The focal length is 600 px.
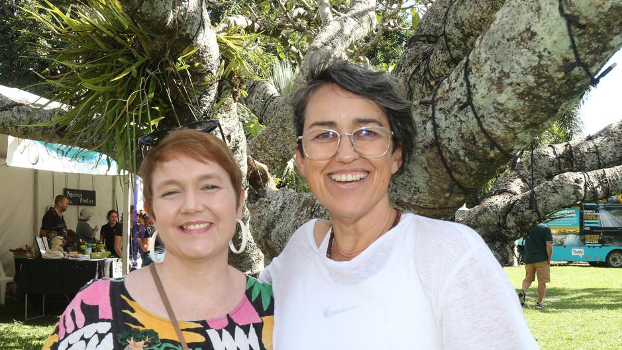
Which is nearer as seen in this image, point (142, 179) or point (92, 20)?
point (142, 179)

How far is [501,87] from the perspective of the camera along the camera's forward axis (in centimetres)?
149

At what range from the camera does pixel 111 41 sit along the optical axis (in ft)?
9.41

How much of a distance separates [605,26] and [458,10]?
111cm

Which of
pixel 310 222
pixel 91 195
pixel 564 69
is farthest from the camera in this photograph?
pixel 91 195

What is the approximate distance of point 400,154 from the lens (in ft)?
6.00

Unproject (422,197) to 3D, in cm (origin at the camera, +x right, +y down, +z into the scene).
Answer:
(34, 7, 188)

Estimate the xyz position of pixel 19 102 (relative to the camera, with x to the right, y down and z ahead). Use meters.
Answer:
(-1.69, -0.42, 3.36)

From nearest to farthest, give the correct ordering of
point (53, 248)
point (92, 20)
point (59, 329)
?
point (59, 329)
point (92, 20)
point (53, 248)

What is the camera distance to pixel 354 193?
1753 mm

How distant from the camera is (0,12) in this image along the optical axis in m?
18.5

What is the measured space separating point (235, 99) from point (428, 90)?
1.19 meters

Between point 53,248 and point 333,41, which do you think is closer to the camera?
point 333,41

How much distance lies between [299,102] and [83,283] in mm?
9425

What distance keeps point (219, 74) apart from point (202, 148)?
4.18ft

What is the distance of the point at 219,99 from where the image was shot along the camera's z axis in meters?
3.09

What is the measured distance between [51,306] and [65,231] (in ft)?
5.54

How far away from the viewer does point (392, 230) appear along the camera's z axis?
5.49 feet

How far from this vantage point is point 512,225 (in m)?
2.75

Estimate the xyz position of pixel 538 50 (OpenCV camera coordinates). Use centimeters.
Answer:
(52, -28, 140)

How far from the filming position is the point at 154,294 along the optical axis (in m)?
1.80

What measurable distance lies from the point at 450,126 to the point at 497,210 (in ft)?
4.16

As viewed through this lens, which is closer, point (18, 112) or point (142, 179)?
point (142, 179)
